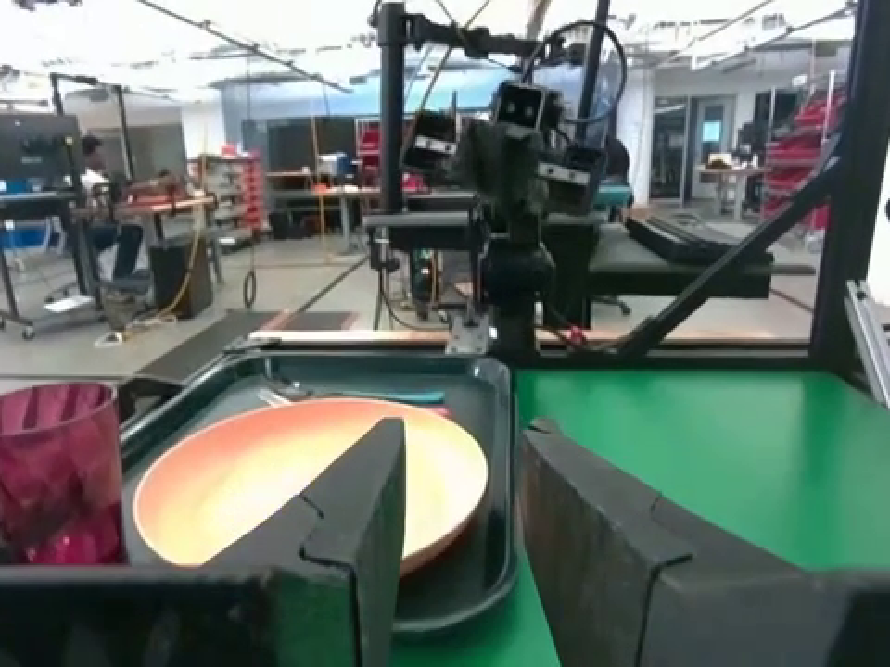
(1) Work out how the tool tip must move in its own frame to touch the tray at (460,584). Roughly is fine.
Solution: Right 0.02 metres, then down 0.22 metres, then forward 0.21 metres.
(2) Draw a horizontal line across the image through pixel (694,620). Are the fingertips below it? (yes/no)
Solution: No.
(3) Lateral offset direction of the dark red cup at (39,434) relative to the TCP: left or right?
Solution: Left.
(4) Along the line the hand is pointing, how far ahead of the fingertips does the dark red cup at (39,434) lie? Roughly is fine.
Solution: 0.19 metres.
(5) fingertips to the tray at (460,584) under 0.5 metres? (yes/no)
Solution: Yes.
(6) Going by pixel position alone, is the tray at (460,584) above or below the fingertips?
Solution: Below.
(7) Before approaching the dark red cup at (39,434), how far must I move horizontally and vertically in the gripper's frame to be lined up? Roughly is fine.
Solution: Left 0.21 metres, then down 0.10 metres.
